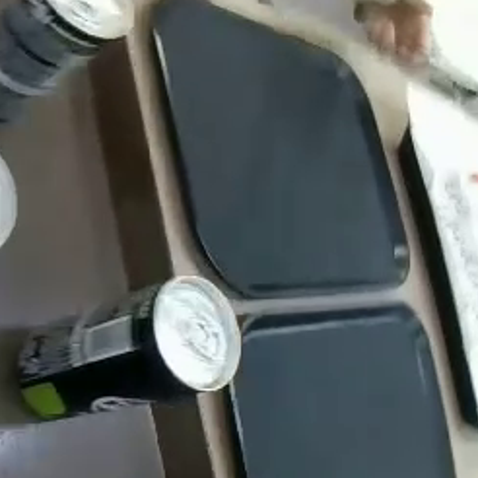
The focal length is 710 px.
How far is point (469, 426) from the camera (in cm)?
79.8
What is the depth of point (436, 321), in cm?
78.4
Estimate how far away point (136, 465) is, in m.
0.417
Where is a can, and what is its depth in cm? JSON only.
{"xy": [162, 344], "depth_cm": 28.8}
